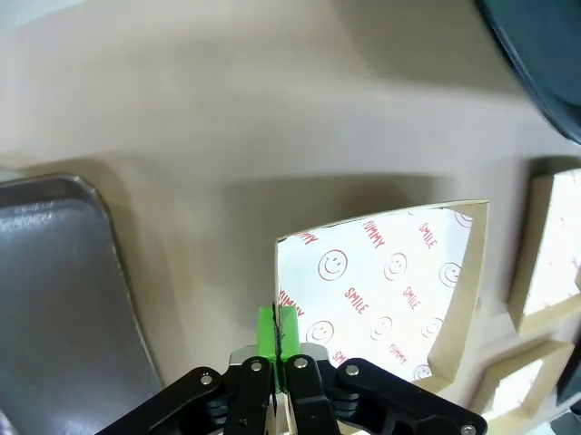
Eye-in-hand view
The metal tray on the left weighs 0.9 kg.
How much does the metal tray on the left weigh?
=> 0.9 kg
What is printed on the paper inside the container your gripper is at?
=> It has red smiley faces and the word "SMILE" printed on a white background.
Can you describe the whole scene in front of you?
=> You are looking down at a light beige surface, with your black gripper and its green fingertips at the edge of an open box lined with red-and-white printed paper. A dark grey metal tray sits on the left, and two more light-coloured boxes are partly in view on the right. A dark blue object with a rounded edge is in the top right corner.
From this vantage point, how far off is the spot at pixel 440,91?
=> About 188 mm
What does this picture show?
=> Your gripper with green fingertips is at the edge of an open paper box lined with printed paper, on a beige surface with other containers around it.
